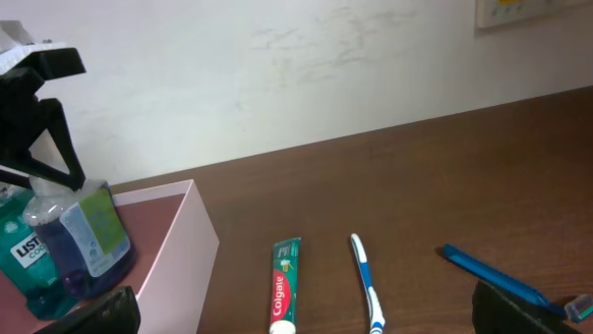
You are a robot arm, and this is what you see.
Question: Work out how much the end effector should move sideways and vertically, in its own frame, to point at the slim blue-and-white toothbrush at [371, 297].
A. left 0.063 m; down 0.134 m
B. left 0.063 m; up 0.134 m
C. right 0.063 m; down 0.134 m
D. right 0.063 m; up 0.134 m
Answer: C. right 0.063 m; down 0.134 m

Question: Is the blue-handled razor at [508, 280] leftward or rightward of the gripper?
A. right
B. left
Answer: A. right

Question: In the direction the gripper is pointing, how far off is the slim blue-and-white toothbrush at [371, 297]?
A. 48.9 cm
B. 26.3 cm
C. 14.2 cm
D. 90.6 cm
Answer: C. 14.2 cm

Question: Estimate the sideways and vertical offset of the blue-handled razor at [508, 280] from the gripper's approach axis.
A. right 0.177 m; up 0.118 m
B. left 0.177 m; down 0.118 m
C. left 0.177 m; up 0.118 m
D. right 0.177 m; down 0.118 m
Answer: D. right 0.177 m; down 0.118 m

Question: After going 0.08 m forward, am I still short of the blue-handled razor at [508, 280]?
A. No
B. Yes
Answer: B. Yes

